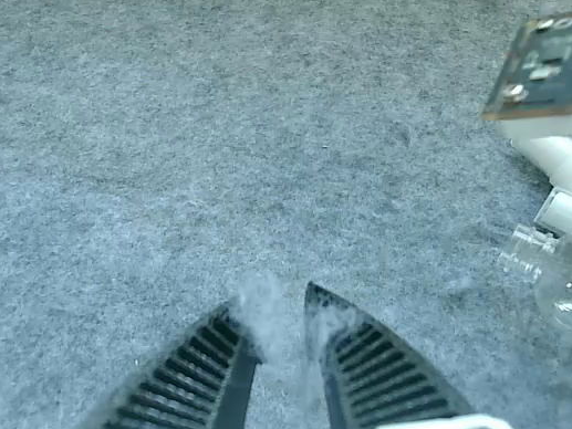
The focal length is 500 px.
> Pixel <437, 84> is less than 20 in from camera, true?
yes
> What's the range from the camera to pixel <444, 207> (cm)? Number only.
21.8
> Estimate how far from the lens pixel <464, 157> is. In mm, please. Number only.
233
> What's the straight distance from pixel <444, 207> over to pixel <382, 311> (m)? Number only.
0.058
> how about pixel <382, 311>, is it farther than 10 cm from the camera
yes
